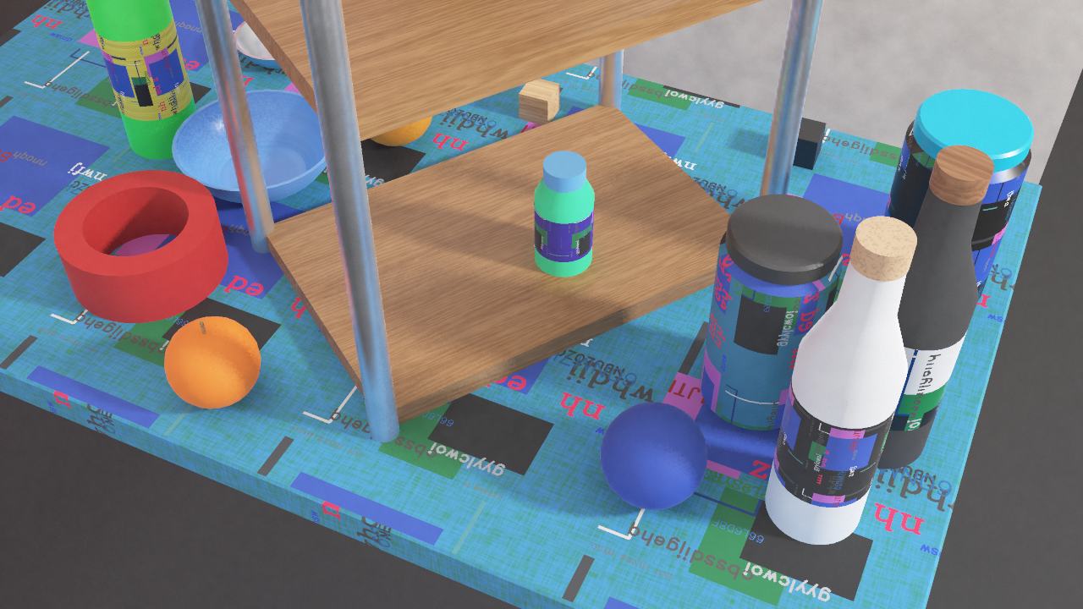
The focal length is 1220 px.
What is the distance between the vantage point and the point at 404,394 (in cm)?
81.3

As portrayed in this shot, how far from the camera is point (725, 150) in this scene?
102.1 cm

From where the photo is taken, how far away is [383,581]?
154.6 cm

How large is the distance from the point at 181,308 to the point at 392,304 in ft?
0.513

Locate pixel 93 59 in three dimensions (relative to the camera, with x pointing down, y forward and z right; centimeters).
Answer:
(-22.5, 111.4, -41.1)

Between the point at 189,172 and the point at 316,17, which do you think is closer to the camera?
the point at 316,17

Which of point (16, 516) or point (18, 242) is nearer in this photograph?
point (18, 242)

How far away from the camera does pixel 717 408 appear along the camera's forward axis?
0.810 metres

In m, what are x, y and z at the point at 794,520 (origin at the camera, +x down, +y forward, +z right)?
(0.132, 0.741, 0.155)

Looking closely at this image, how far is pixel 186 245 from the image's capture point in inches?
34.22

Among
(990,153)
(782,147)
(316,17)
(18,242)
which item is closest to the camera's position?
(316,17)

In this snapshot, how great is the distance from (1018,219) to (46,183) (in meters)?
0.782

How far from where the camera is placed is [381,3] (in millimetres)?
707

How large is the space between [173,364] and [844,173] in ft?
1.809

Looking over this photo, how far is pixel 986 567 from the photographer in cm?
155.9

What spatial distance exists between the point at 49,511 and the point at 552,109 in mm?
988

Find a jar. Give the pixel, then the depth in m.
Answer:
(766,304), 0.722 m

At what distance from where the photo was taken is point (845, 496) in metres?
0.715
